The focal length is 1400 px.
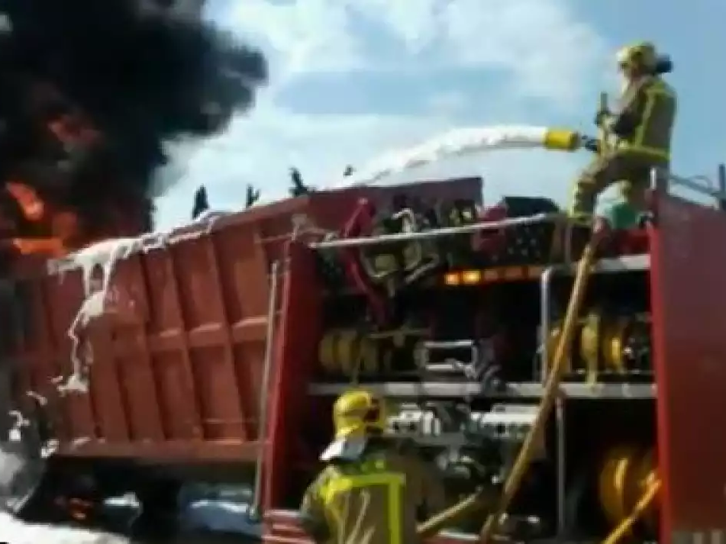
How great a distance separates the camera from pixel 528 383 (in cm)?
653

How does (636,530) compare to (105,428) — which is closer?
(636,530)

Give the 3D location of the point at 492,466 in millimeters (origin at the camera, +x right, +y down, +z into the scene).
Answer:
(601, 907, 6528)

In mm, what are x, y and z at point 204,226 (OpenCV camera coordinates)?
(-1072, -304, 9419)

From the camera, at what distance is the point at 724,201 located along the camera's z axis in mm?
6520

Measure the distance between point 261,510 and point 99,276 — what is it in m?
3.87

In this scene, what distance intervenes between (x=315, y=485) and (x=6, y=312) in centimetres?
774

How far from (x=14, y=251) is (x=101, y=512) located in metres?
2.68

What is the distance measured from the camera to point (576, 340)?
6.30 meters

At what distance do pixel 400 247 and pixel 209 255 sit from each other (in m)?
2.51

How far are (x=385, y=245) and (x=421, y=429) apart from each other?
1067 mm

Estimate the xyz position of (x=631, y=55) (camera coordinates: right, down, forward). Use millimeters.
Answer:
(1316, -1062, 6877)

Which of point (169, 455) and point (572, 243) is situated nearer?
point (572, 243)

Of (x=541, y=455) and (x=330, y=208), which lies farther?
(x=330, y=208)

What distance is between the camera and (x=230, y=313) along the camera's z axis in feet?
30.1

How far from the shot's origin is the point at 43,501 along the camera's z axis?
12.4 meters

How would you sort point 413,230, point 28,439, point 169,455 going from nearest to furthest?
point 413,230
point 169,455
point 28,439

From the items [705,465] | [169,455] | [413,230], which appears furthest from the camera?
[169,455]

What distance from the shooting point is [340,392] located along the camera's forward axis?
7499 millimetres

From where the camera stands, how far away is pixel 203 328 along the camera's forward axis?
954 centimetres

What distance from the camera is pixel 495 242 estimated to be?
263 inches

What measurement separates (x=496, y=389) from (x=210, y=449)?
138 inches

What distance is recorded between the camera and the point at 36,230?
14.6 meters
